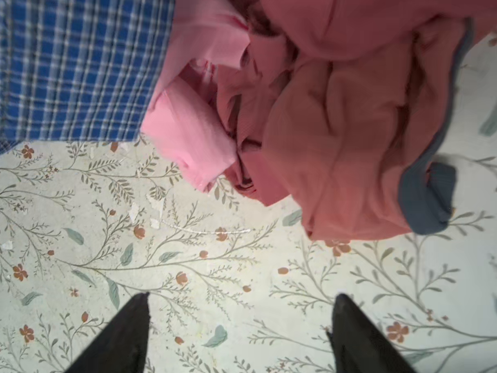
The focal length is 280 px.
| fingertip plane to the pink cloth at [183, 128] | 0.112 m. |
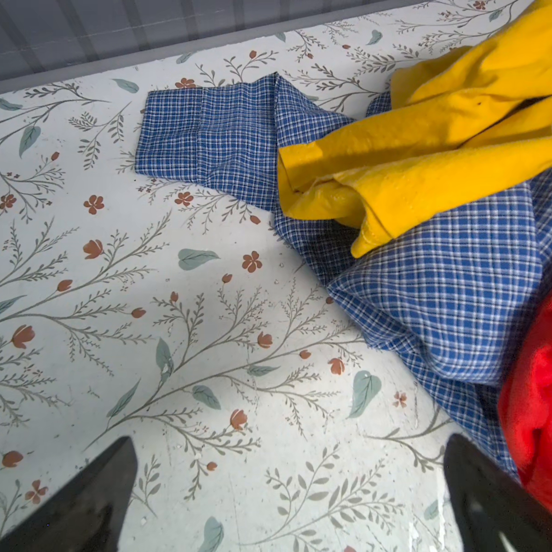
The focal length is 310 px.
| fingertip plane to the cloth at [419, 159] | 0.107 m. |
